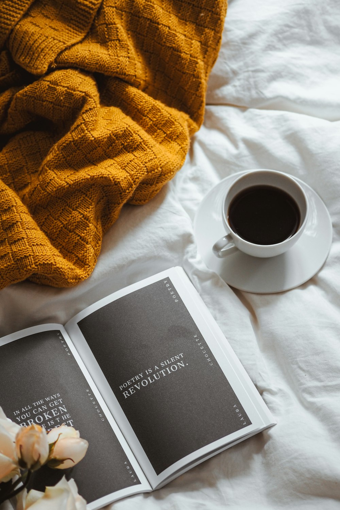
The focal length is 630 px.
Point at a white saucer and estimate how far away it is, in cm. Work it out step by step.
Location: (272, 266)
Opposite edges: (196, 237), (327, 255)
Size in pixels = sqrt((327 - 196)^2 + (255 - 237)^2) = 132 px
Actual size ≈ 15.5 cm
Distance = focal length * actual size / size in pixels = 630 * 15.5 / 132 = 74.0 cm
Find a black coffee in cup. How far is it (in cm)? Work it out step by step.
Location: (264, 215)
Opposite edges: (227, 210), (300, 219)
Size in pixels = sqrt((300 - 227)^2 + (219 - 210)^2) = 74 px
Actual size ≈ 8.3 cm
Distance = focal length * actual size / size in pixels = 630 * 8.3 / 74 = 70.7 cm
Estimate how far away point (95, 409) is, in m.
0.69
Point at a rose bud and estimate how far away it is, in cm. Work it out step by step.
Location: (32, 446)
Opposite edges: (31, 470), (32, 424)
Size in pixels = sqrt((32 - 31)^2 + (470 - 424)^2) = 46 px
Actual size ≈ 3.9 cm
Distance = focal length * actual size / size in pixels = 630 * 3.9 / 46 = 53.4 cm
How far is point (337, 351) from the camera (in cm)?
69.5
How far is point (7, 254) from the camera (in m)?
0.69
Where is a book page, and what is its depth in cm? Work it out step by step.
Location: (164, 375)
Opposite edges: (113, 295), (209, 449)
Size in pixels = sqrt((209 - 113)^2 + (449 - 295)^2) = 181 px
Actual size ≈ 20.0 cm
Distance = focal length * actual size / size in pixels = 630 * 20.0 / 181 = 69.6 cm
